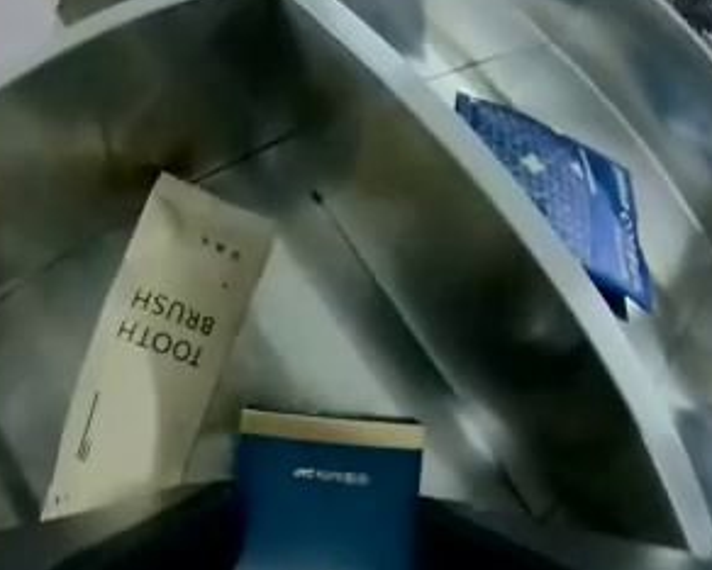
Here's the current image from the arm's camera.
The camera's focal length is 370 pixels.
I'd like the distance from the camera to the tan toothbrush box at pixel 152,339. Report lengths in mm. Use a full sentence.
The tan toothbrush box at pixel 152,339 appears at a camera distance of 103 millimeters.
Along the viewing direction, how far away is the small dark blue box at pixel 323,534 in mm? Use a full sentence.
In camera coordinates, the small dark blue box at pixel 323,534 has a depth of 84 millimeters.
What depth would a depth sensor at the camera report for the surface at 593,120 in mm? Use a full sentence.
As far as I can tell, the surface at 593,120 is 209 millimeters from the camera.
